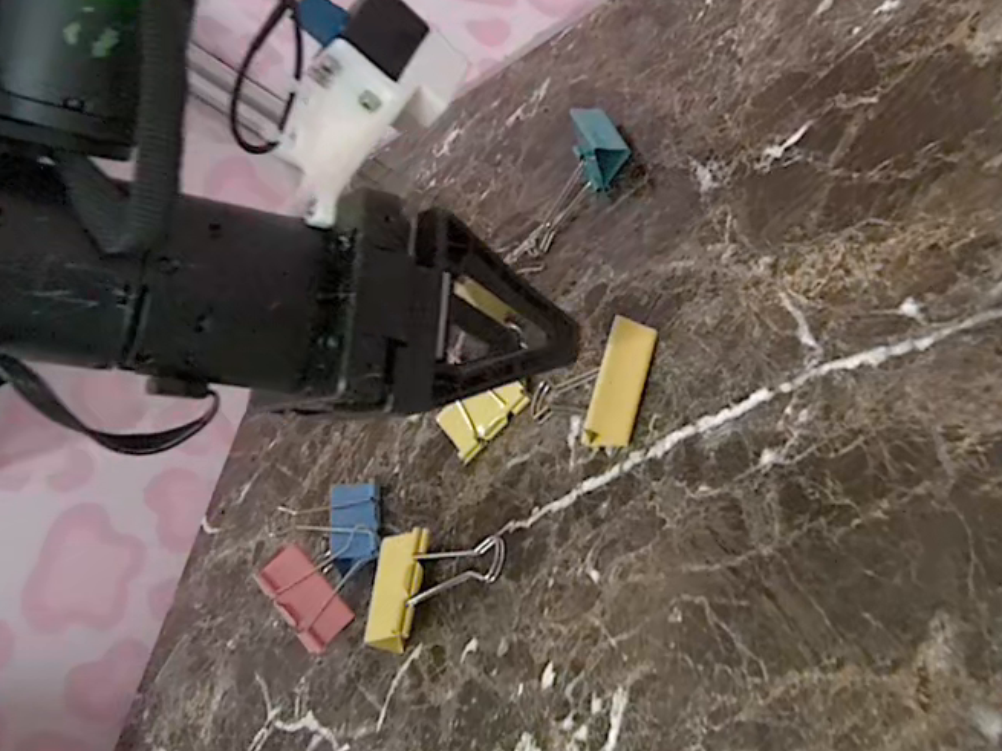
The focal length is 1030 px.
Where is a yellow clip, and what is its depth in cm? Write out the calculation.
Location: (624, 369)
Edges: (604, 447), (635, 322)
Apparent size = sqrt((635 - 604)^2 + (447 - 322)^2) = 129 px
Real size ≈ 5.4 cm
Depth = focal length * real size / apparent size = 1030 * 5.4 / 129 = 43.1 cm
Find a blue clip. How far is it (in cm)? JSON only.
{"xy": [605, 152], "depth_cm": 54.0}
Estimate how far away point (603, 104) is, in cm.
58.9
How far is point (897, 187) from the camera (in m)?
0.38
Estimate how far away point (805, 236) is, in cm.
41.0
